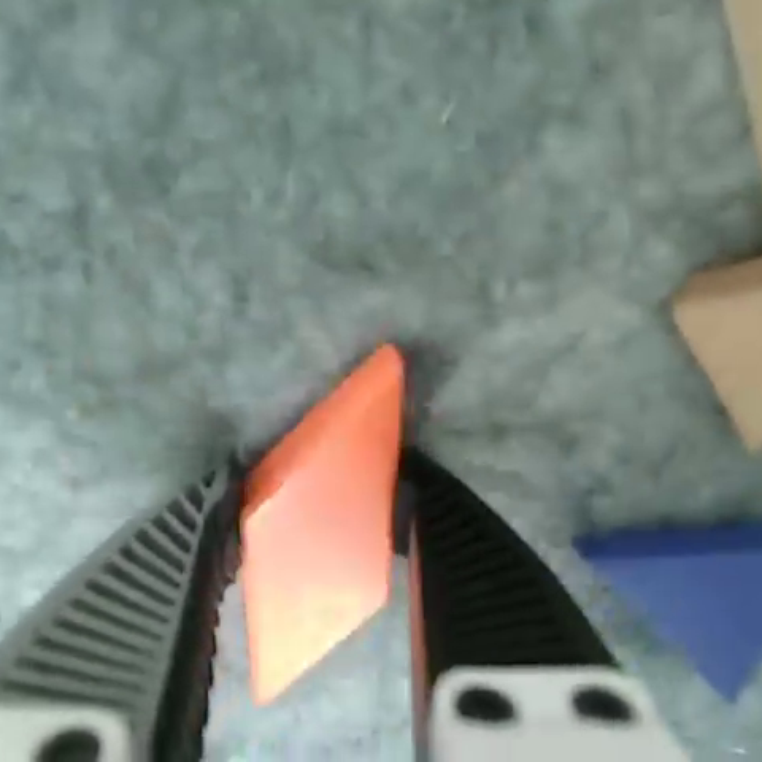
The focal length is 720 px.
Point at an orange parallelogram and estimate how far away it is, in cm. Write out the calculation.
Pixel: (315, 523)
Edge pixels: (241, 517), (388, 528)
Apparent span = sqrt((388 - 241)^2 + (528 - 517)^2) = 147 px
Real span ≈ 2.4 cm
Distance from the camera = focal length * real span / apparent span = 720 * 2.4 / 147 = 11.8 cm
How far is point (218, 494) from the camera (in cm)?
10.6
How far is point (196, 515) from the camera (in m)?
0.103
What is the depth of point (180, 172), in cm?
9.0
